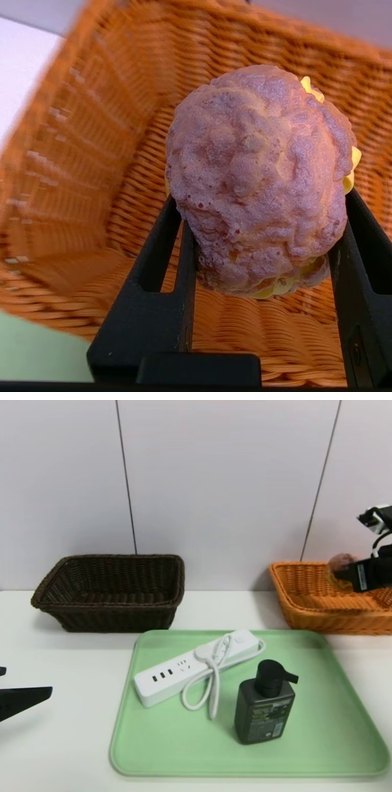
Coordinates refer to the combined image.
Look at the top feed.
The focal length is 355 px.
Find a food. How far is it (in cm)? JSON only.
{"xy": [257, 180], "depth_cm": 7.9}
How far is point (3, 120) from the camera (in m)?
0.26
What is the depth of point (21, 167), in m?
0.17
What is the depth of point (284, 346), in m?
0.19
